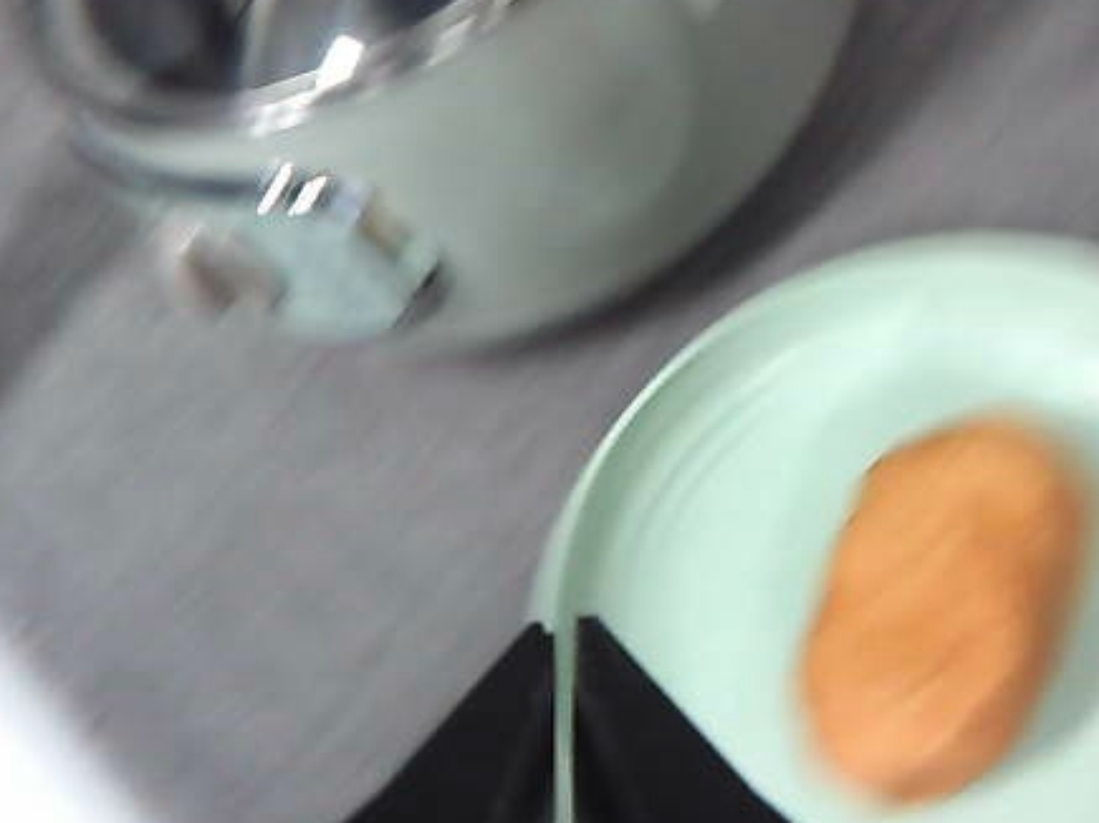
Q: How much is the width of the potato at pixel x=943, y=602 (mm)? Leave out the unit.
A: 58
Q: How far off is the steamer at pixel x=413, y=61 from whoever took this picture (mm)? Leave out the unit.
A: 266
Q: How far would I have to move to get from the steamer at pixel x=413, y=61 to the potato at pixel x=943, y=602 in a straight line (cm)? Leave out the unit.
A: 17.0
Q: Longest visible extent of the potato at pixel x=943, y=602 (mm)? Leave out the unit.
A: 99
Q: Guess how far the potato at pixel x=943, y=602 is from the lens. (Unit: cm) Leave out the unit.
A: 24.6
